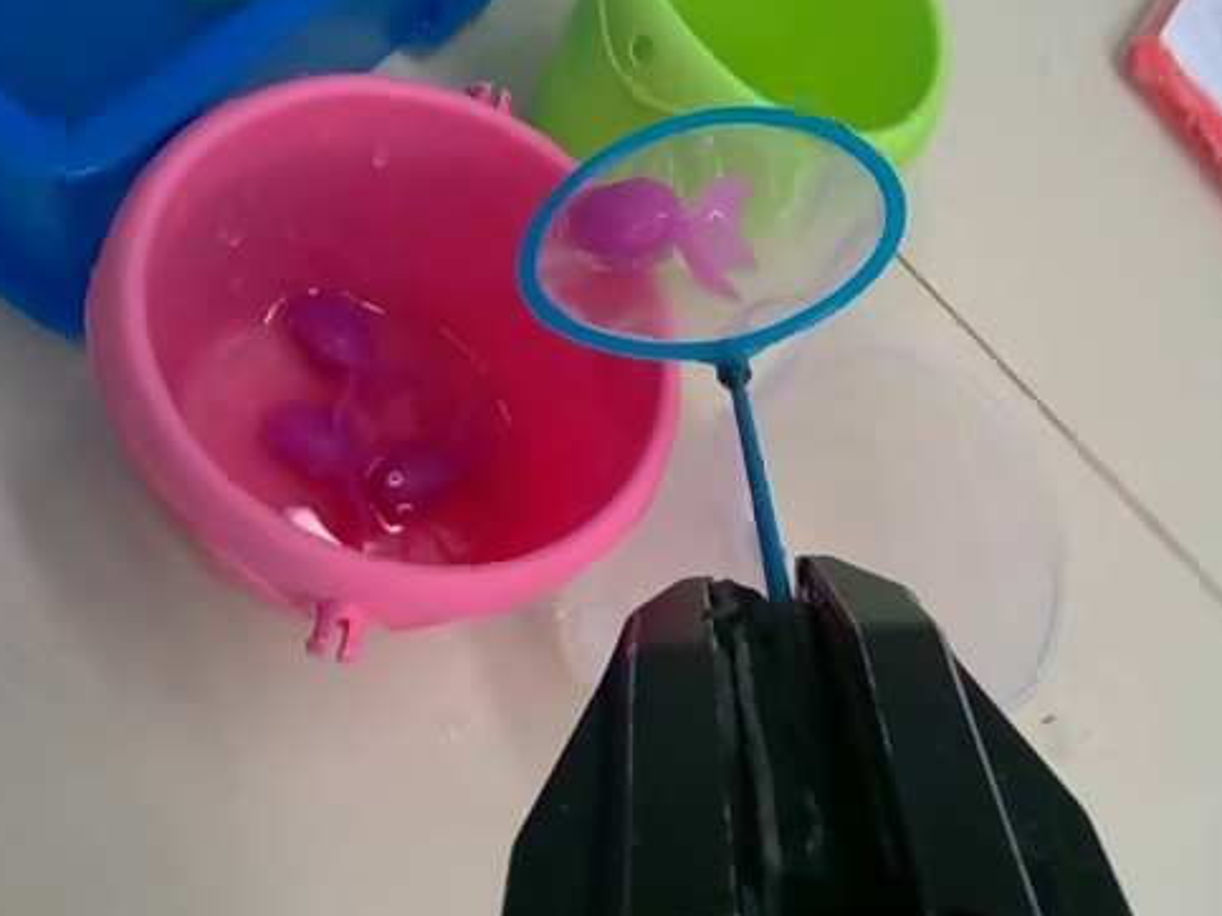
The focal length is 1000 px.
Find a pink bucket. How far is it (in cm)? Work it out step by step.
Location: (185, 269)
Opposite edges: (240, 99), (507, 610)
Size in pixels = sqrt((507 - 240)^2 + (610 - 99)^2) = 577 px
Actual size ≈ 10.8 cm
Distance = focal length * actual size / size in pixels = 1000 * 10.8 / 577 = 18.7 cm
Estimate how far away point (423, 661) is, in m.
0.25
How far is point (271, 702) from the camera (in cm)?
23.1
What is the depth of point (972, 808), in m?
0.06
